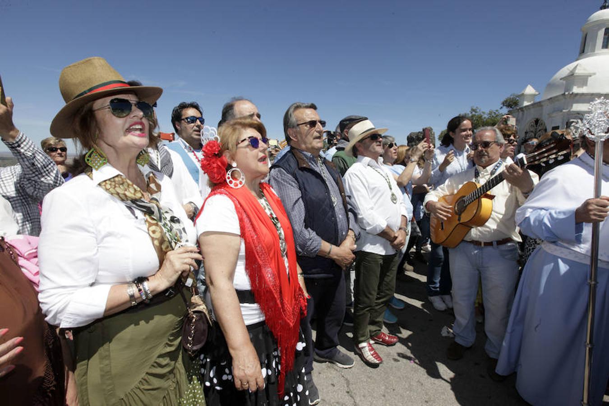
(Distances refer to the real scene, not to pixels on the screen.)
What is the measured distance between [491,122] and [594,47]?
13.1 meters

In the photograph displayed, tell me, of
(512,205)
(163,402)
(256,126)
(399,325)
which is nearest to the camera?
(163,402)

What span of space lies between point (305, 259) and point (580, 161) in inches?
91.8

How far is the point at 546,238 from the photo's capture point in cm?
236

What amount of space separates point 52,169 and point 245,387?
6.46ft

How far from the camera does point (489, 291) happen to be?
315 centimetres

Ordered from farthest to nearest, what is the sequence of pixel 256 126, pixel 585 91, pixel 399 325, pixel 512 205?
pixel 585 91
pixel 399 325
pixel 512 205
pixel 256 126

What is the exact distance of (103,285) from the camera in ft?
4.39

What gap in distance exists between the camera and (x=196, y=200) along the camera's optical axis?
2598 millimetres

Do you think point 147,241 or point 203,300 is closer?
point 147,241

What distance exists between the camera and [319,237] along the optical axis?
2582mm

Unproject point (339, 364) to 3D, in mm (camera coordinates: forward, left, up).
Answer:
(3283, -383, -1744)

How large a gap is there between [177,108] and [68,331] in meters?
3.22

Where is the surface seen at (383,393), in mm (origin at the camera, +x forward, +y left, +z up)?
(2922, -758, -1830)

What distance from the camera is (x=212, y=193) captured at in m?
1.78

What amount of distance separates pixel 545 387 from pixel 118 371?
317 centimetres

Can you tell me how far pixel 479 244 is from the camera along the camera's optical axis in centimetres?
314

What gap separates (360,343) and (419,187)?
3075 mm

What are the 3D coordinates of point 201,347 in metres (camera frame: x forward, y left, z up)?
(1.65, 0.56, -0.78)

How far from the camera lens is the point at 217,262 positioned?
1.58 m

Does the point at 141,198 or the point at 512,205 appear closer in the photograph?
the point at 141,198

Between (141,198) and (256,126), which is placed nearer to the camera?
(141,198)

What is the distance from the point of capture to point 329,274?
2797mm
